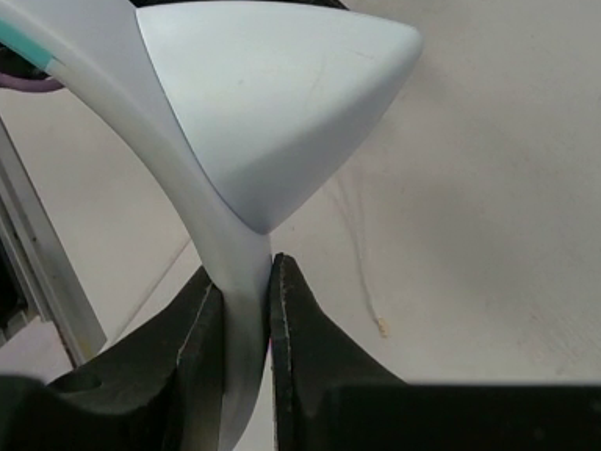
depth of the pale headband seen at (x=168, y=80)
(A) 0.10 m
(B) 0.07 m
(C) 0.15 m
Answer: (A)
What's the distance from my viewpoint to pixel (x=121, y=373)?
(A) 0.16 m
(B) 0.08 m
(C) 0.31 m
(D) 0.63 m
Answer: (B)
I'm trying to figure out if pixel (x=393, y=196) or pixel (x=163, y=334) is closer to the camera. Which?
(A) pixel (x=393, y=196)
(B) pixel (x=163, y=334)
Answer: (B)
Is pixel (x=151, y=218) nearer to the camera than pixel (x=587, y=174), or the other way round?
(A) pixel (x=587, y=174)
(B) pixel (x=151, y=218)
Answer: (A)
The pale headband seen at (x=168, y=80) from pixel (x=587, y=174), distance?
(A) 1.07 m
(B) 0.44 m
(C) 0.69 m
Answer: (B)
Distance of pixel (x=30, y=313) from the lens?
(A) 1.06 m
(B) 0.61 m
Answer: (B)
How far from the camera would you say pixel (x=320, y=85) is?
(A) 0.11 m
(B) 0.05 m
Answer: (A)
